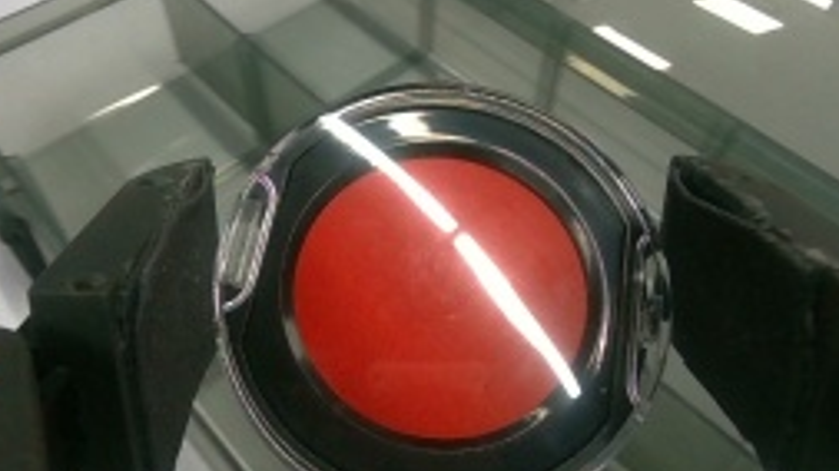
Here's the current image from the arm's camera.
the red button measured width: 0.037 m
